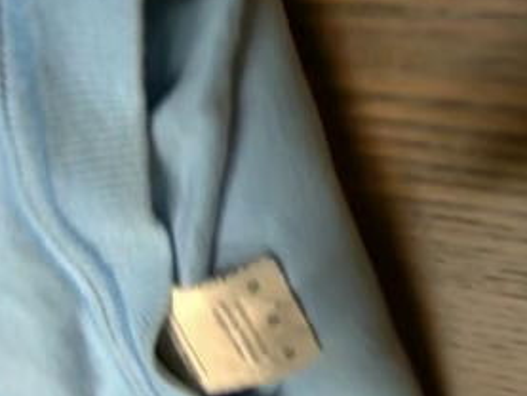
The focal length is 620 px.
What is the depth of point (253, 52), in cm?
11.0
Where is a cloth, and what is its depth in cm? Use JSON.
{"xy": [4, 136], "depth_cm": 11.8}
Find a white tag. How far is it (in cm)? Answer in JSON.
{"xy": [240, 326], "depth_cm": 13.0}
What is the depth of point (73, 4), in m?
0.106
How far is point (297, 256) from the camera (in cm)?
12.4
